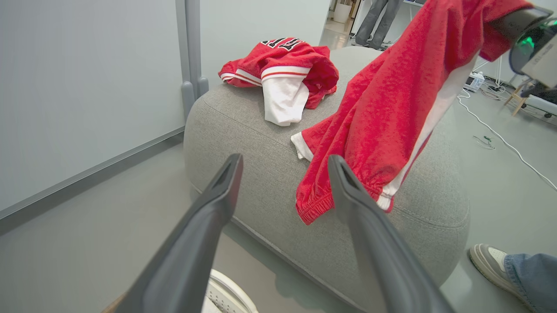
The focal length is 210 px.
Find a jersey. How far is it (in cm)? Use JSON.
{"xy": [287, 66], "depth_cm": 33.8}
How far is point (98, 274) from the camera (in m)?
0.42
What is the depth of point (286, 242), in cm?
39.5
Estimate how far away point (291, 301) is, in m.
0.46
